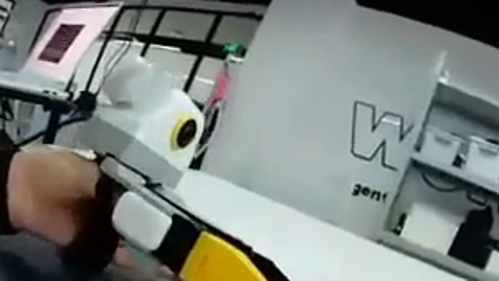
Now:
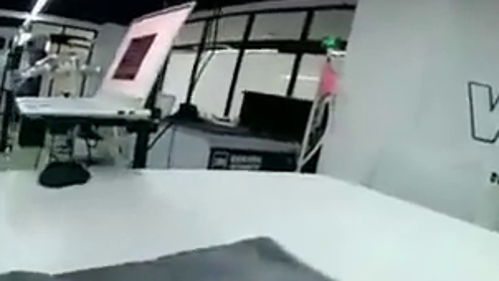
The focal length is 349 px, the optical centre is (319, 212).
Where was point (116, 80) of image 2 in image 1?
[41, 60]
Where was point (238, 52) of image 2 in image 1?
[143, 45]
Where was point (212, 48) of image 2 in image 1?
[119, 38]
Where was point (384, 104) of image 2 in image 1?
[271, 114]
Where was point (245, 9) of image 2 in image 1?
[157, 3]
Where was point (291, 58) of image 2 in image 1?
[192, 59]
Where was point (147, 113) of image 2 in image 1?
[66, 95]
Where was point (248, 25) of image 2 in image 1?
[157, 20]
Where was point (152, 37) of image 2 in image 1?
[80, 27]
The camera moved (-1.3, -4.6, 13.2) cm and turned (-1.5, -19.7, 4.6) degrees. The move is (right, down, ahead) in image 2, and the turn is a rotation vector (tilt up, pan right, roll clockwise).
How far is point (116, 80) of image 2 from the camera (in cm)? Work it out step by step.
In image 1: (41, 60)
Lens distortion: too large to triangulate
Estimated depth ≈ 68.4 cm
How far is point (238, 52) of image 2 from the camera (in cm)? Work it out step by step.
In image 1: (143, 45)
Lens distortion: too large to triangulate
Estimated depth ≈ 415.4 cm
